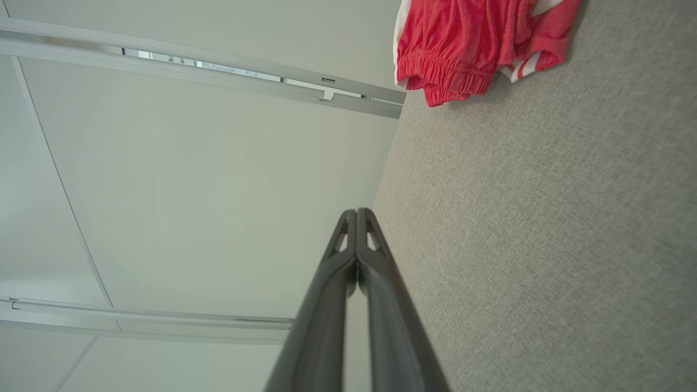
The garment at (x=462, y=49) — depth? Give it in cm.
17.5 centimetres
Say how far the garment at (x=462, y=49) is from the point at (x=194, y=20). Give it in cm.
70.2 centimetres
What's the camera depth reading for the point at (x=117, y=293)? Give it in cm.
107.6 centimetres
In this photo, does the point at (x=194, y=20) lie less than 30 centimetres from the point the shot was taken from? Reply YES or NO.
NO
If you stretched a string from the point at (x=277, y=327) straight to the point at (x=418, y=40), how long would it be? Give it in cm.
130.0 centimetres
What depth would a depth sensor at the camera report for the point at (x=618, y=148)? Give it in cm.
12.5 centimetres
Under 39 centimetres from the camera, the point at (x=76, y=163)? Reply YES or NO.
NO
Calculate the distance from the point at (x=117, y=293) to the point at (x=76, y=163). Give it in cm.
59.7 centimetres
